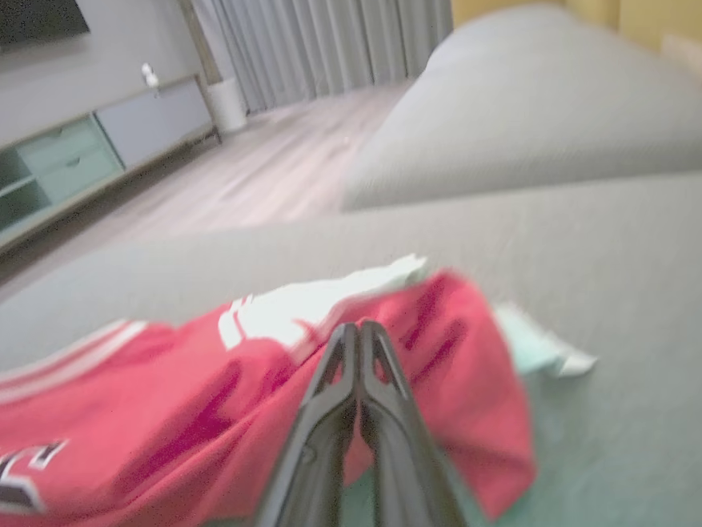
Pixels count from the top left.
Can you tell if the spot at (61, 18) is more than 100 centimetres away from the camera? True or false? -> True
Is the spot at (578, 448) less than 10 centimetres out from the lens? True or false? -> False
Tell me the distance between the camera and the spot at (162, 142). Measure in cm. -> 257.7 centimetres
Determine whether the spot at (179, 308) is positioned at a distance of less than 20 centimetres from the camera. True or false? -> False
